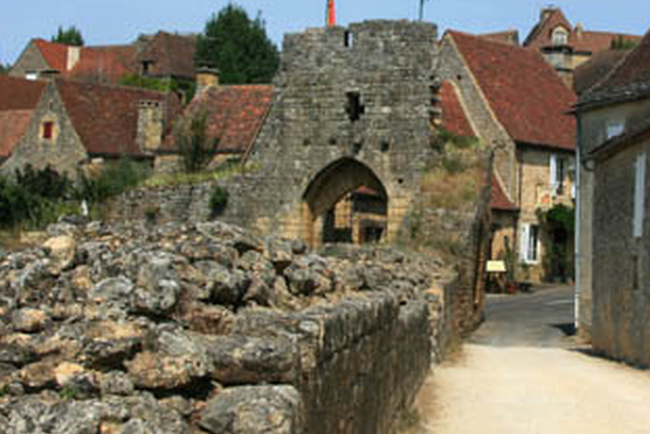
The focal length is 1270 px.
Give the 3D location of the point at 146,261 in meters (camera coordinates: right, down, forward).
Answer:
(-0.66, 0.16, 4.85)

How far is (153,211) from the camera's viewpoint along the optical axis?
3107cm

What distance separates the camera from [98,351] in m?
4.10

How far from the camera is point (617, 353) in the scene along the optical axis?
2489 centimetres

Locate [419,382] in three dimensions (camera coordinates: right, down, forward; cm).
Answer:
(97, 168, 1301)

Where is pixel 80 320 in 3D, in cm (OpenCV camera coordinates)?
(-80, 34, 433)

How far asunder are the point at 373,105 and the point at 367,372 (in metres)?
21.6

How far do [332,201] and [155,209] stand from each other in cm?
431

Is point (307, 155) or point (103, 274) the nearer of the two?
point (103, 274)

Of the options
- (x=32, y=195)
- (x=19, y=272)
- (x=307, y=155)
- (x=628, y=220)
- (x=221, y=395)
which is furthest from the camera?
(x=32, y=195)

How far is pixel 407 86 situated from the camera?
1103 inches

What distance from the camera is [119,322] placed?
4.27 metres

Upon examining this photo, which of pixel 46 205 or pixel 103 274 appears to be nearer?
pixel 103 274

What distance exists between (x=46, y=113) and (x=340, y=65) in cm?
2849

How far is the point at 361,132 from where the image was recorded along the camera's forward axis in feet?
93.5

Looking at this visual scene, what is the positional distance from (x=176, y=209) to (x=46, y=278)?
2637 centimetres

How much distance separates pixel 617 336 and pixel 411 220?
4.72 meters

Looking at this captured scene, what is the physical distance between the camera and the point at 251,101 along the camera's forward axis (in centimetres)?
4343

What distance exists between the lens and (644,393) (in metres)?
14.9

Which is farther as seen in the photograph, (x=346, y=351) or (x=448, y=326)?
(x=448, y=326)

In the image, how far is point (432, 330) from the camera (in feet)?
54.3

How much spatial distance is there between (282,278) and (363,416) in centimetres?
100

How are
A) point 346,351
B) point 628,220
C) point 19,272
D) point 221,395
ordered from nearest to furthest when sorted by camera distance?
1. point 221,395
2. point 19,272
3. point 346,351
4. point 628,220
